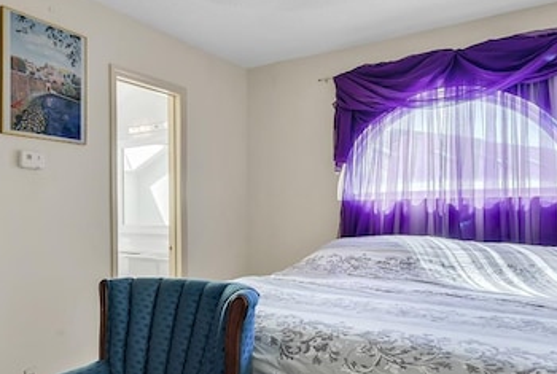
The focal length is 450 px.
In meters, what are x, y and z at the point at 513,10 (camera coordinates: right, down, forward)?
(1.47, -1.15, 3.16)

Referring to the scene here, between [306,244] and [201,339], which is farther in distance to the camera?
[306,244]

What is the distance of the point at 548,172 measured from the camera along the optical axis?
3.06m

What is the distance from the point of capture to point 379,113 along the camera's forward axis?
11.5 feet

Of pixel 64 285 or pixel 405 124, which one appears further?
pixel 405 124

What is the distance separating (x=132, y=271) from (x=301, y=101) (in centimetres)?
224

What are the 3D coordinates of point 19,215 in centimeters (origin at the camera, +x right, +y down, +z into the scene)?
(-131, 15, 206)

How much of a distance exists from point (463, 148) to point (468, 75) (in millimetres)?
491

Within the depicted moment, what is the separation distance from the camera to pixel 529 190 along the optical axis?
3078 millimetres

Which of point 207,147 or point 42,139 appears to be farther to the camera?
point 207,147

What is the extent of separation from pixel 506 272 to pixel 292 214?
1.66 meters

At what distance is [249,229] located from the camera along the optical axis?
4.03 metres

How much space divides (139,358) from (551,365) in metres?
1.29

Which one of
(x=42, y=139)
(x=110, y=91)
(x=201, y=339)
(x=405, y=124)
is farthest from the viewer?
(x=405, y=124)

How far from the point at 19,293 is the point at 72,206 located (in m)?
0.54

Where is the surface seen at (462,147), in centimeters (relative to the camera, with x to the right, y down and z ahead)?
(120, -27, 325)

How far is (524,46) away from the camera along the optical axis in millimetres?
3095

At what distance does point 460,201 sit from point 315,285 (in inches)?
53.2

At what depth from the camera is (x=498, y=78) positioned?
3.15 meters

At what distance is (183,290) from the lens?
166 centimetres

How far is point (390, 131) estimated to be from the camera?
348 cm

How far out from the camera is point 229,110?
3.82 metres

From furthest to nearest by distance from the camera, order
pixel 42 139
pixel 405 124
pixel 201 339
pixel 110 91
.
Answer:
pixel 405 124
pixel 110 91
pixel 42 139
pixel 201 339
